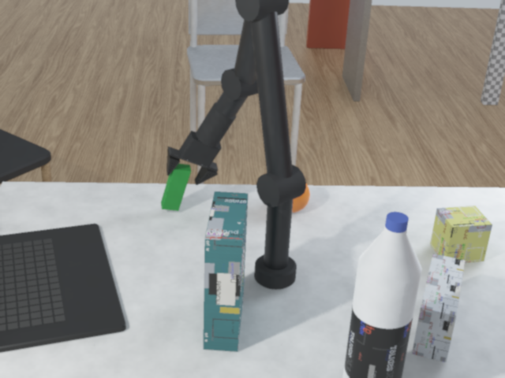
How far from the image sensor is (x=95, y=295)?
130.9 centimetres

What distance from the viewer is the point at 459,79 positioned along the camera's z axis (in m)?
4.296

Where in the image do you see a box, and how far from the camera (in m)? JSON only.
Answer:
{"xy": [461, 233], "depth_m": 1.433}

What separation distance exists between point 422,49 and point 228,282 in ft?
12.898

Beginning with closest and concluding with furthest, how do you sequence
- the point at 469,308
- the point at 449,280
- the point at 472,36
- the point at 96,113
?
the point at 449,280, the point at 469,308, the point at 96,113, the point at 472,36

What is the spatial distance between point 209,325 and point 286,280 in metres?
0.221

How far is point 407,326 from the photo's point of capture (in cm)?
105.3

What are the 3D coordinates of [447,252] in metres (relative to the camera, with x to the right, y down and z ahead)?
(0.380, 0.124, 1.450)

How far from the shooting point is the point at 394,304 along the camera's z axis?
101.9 centimetres

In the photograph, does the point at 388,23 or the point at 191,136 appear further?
the point at 388,23

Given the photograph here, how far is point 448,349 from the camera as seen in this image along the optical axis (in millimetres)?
1198

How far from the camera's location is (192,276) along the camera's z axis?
1391mm

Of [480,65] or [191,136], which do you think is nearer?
[191,136]

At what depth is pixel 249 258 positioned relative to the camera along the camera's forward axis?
4.765 ft

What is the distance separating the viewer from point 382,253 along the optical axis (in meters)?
1.007

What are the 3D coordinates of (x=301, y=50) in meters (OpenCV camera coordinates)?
(0.303, -0.864, 4.629)

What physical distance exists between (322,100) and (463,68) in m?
1.083

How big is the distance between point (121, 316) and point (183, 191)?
36.9cm
